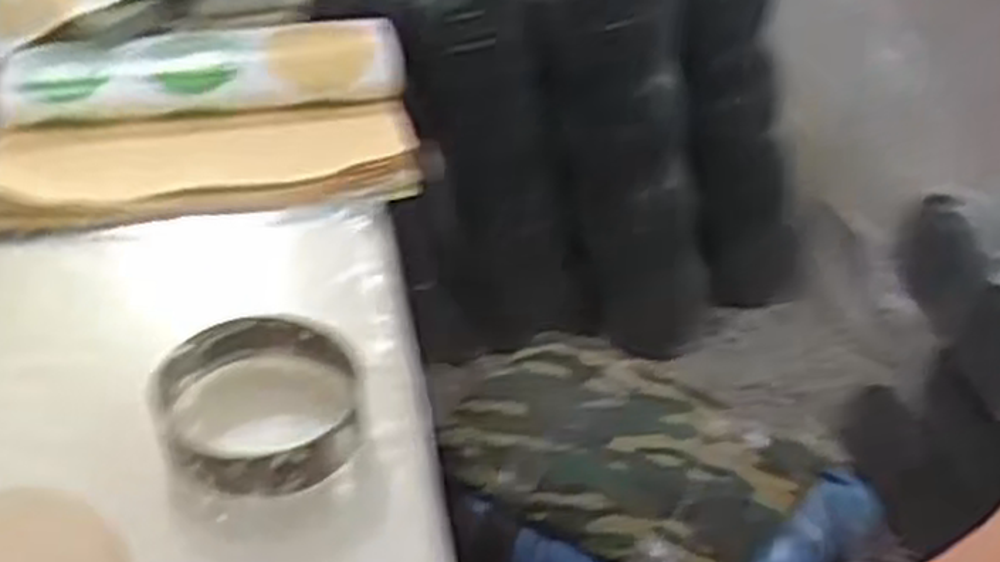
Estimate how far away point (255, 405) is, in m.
0.936
